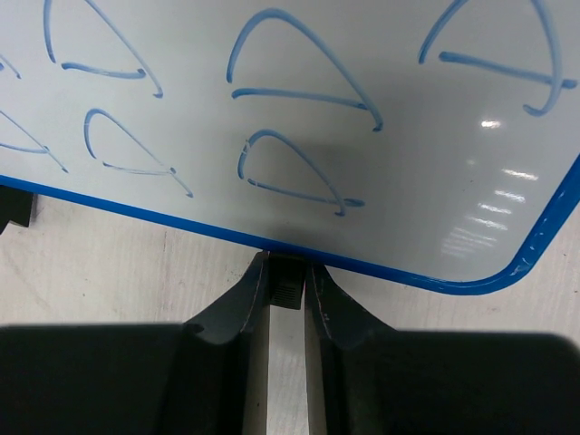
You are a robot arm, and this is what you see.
The distance between the lens and the spot at pixel x=458, y=259 is 14 cm.
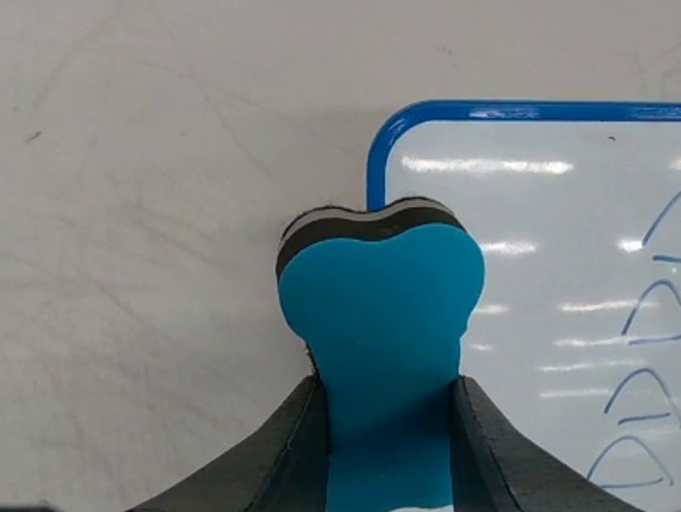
The distance between the lens and the spot at pixel x=17, y=451 is 32 cm.
